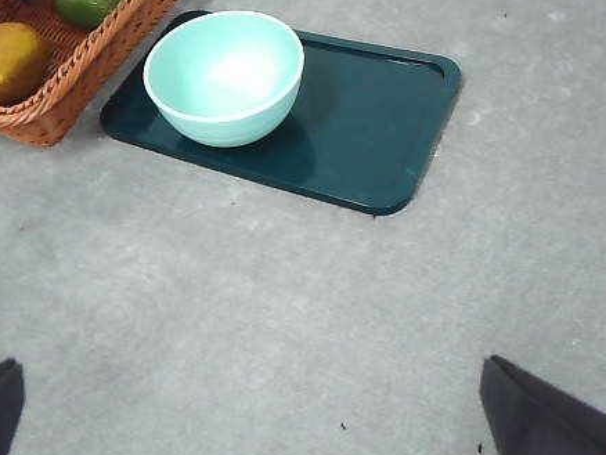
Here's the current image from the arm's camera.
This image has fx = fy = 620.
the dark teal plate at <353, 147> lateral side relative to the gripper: right
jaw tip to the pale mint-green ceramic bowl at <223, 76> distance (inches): 16.5
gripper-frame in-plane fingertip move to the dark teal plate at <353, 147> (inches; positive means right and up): [3.0, -1.7]
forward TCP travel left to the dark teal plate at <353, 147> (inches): 14.1
